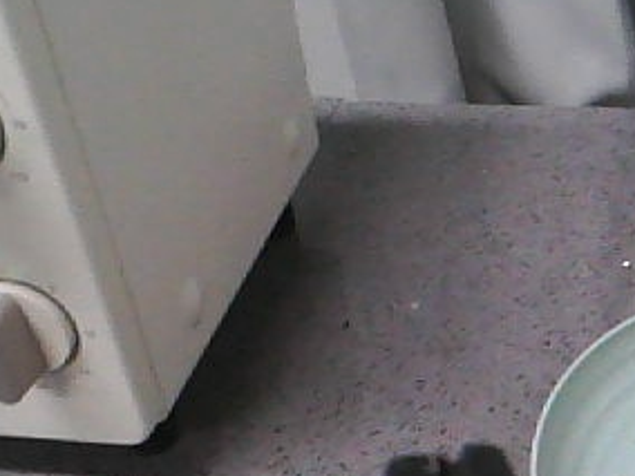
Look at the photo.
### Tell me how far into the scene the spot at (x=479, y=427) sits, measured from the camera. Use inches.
15.8 in

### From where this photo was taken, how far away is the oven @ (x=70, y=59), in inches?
12.9 in

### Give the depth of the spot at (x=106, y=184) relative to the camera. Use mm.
346 mm

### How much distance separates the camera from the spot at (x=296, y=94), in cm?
49.6 cm

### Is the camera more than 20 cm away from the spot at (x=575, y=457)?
yes

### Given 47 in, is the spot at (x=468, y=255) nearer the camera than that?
yes

